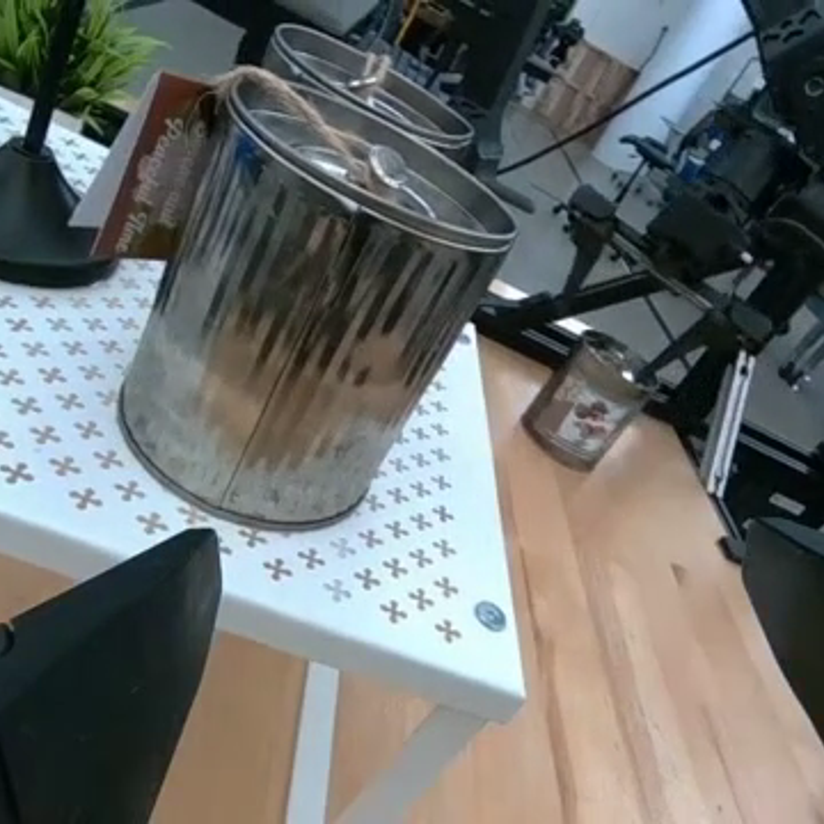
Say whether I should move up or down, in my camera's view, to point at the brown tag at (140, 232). up
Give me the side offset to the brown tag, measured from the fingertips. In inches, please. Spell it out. left by three inches
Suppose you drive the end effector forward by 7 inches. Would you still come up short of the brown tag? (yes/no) no
